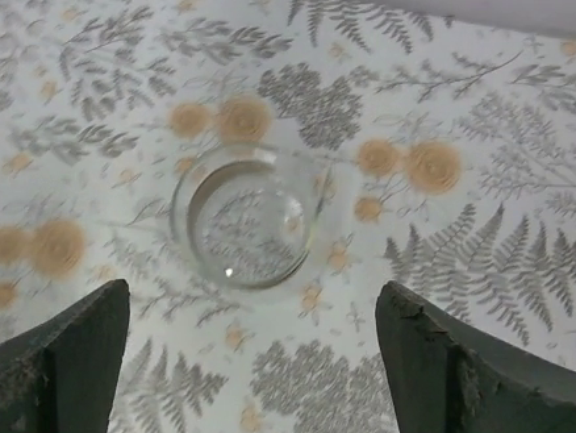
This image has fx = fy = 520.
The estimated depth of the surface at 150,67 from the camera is 40.9 centimetres.
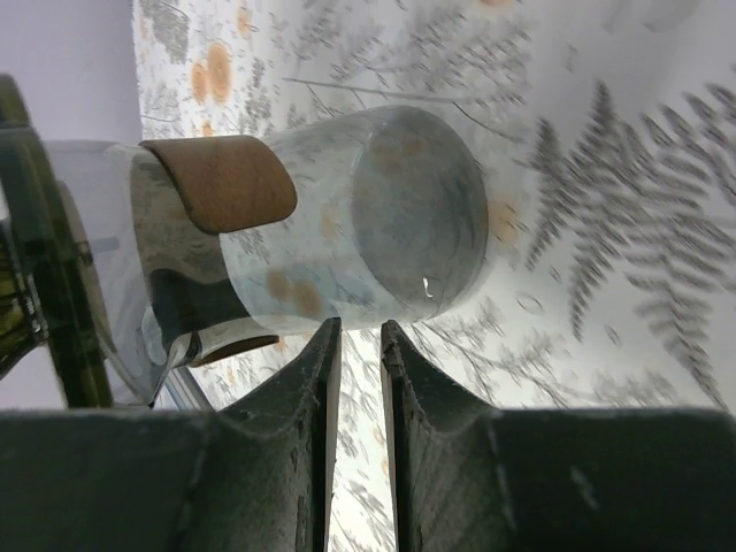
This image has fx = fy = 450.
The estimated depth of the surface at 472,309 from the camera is 18.2 centimetres.
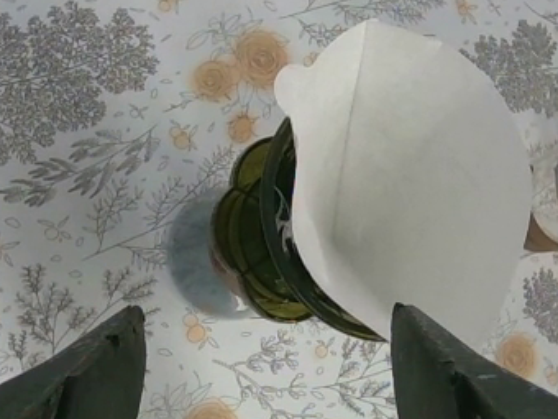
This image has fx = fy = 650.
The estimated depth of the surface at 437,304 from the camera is 22.9 centimetres.
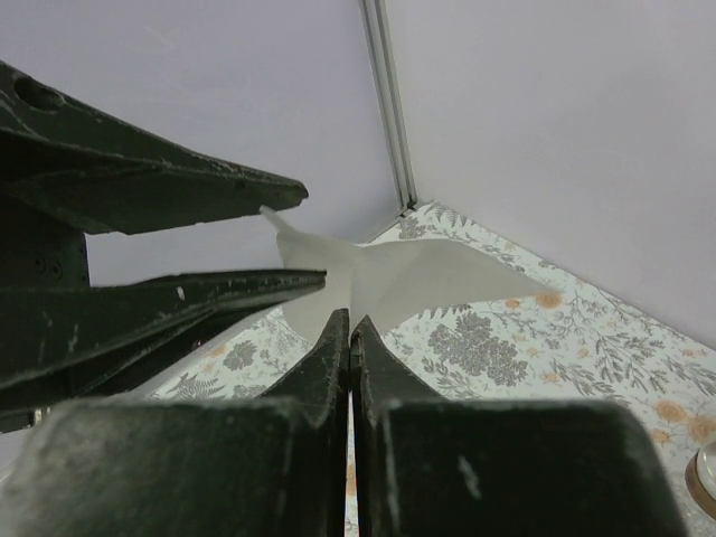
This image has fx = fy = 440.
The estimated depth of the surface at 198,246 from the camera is 73.6 centimetres.
